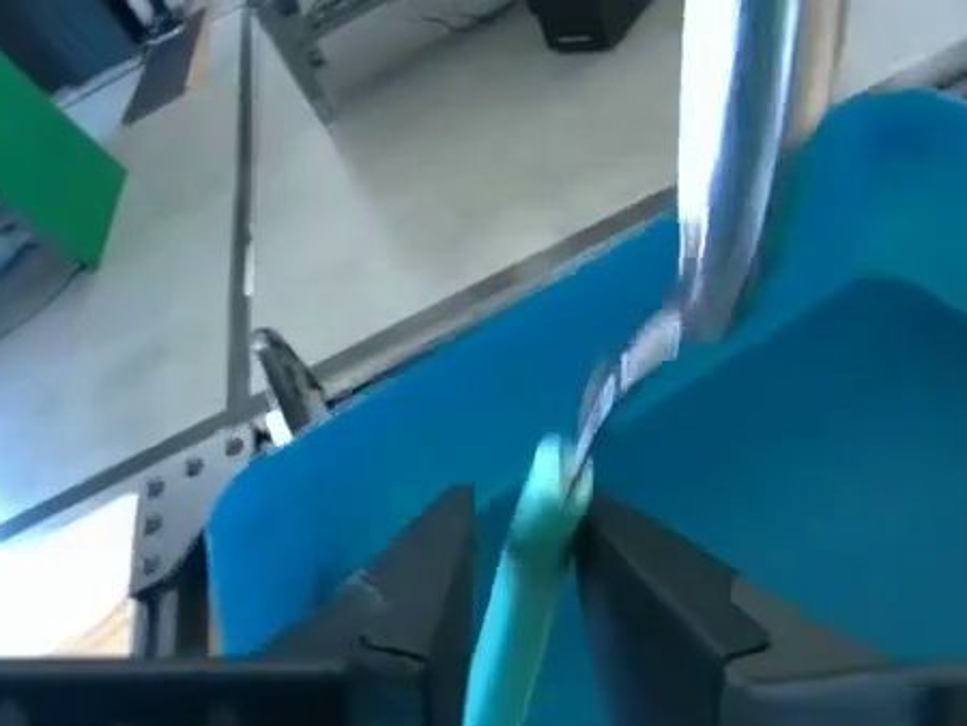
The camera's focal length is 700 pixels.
Query: Which way should you move, and how far in each direction, so you point directly at the silver shaft at (738, 149) (cm)?
Result: Right by 2.1 cm / up by 5.4 cm.
Query: left/right distance from the fingertips to the teal handle at (516, 613)
Measure in cm.
Result: Left by 0.2 cm.
Query: Give me the range from the camera to the teal handle at (516, 613). Measure in cm.
Result: 10.3 cm.
Query: vertical offset, wrist-cam image, gripper line to the teal handle at (516, 613)
Measure in cm.
Result: Down by 1.0 cm.
